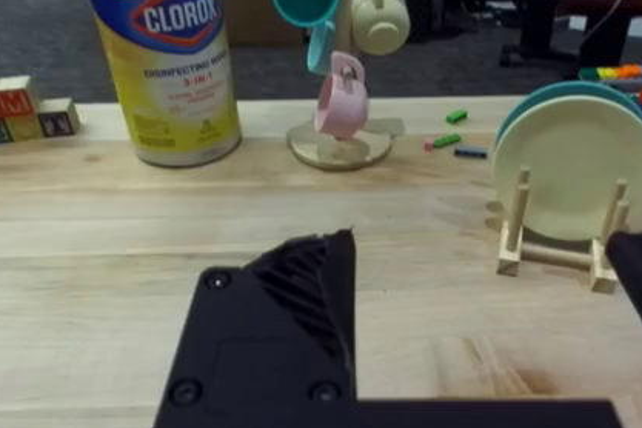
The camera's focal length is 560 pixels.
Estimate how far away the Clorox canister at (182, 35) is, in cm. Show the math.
True size ≈ 10.5 cm
Endpoints: (103, 46), (225, 30)
Apparent size = √((225 - 103)² + (46 - 30)²) = 123 px
Distance = focal length · true size / apparent size = 560 · 10.5 / 123 = 47.8 cm
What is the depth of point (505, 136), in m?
0.415
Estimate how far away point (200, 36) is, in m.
0.488
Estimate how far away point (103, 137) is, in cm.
59.7
